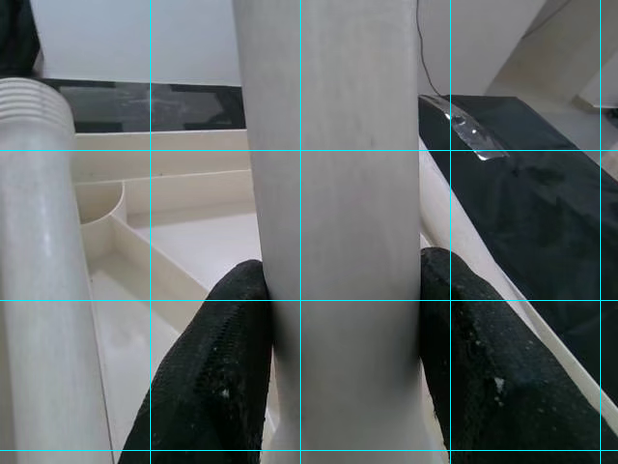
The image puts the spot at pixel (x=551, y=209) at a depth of 48.3 cm.
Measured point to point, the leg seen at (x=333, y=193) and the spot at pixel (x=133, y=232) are 19.4 cm apart.
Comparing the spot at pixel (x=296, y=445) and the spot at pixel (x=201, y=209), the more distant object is the spot at pixel (x=201, y=209).
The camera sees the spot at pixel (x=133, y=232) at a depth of 23.2 cm.
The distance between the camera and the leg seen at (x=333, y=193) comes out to 7.2 cm.
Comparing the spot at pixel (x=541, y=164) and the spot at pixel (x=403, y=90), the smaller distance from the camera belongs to the spot at pixel (x=403, y=90).
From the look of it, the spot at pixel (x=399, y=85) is 7.5 cm from the camera.
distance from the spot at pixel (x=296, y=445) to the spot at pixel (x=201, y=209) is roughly 22.0 cm
